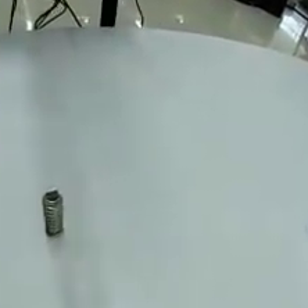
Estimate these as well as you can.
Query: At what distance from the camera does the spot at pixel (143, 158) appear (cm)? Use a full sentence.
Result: Measured from the camera, the spot at pixel (143, 158) is 32.9 cm away.
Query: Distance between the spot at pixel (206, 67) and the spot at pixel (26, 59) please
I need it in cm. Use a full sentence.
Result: The segment joining the spot at pixel (206, 67) and the spot at pixel (26, 59) has a length of 30.4 cm.
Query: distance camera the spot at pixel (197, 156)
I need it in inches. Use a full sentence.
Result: Along the camera's viewing axis, the spot at pixel (197, 156) is 14.0 in out.
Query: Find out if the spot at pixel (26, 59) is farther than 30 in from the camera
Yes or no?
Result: no
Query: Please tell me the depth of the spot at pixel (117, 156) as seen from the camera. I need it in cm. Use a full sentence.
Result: The spot at pixel (117, 156) has a depth from the camera of 32.1 cm.
